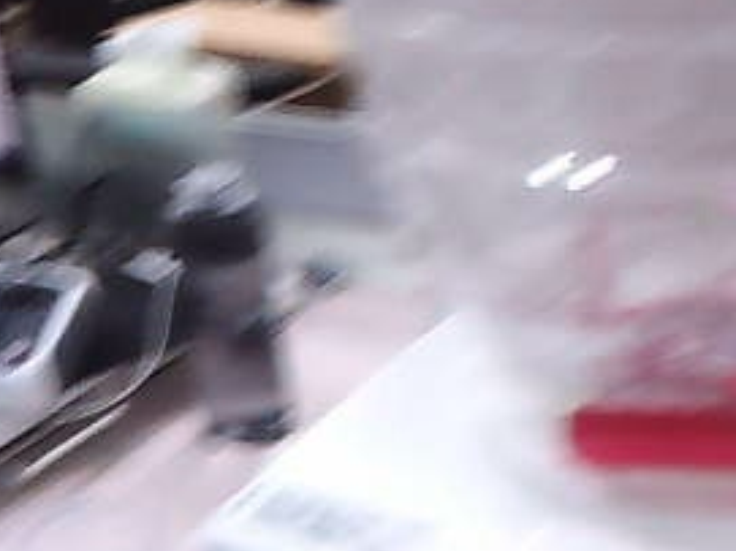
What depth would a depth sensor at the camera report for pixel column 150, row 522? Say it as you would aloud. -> eight hundred twenty-eight millimetres
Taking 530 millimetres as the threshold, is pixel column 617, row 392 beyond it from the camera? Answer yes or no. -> no
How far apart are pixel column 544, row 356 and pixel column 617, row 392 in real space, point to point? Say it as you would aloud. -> twenty-seven millimetres
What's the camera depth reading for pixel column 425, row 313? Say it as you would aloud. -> one thousand one hundred three millimetres
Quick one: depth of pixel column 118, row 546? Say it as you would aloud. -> eight hundred four millimetres
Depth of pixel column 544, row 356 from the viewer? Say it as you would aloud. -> four hundred six millimetres
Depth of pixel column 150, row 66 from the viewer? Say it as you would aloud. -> one thousand two hundred fifty-six millimetres
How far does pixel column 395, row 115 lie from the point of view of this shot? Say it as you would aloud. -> three hundred ninety-two millimetres
